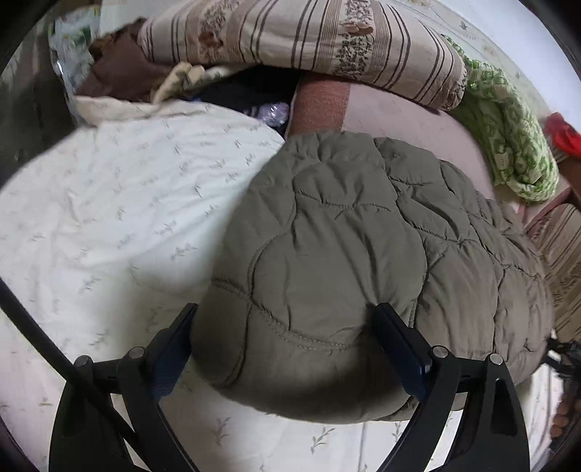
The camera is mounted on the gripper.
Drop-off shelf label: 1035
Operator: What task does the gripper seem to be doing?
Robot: It seems to be handling or folding a puffy padded item on a bed-like surface.
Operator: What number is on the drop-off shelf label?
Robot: 1035
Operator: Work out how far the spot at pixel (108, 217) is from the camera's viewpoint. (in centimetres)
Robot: Around 20.9 cm.
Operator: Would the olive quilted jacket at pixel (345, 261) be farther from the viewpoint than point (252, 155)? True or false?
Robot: False.
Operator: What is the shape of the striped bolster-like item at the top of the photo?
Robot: Long and cylindrical
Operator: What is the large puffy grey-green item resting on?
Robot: It is resting on a white cloth with a small floral print.
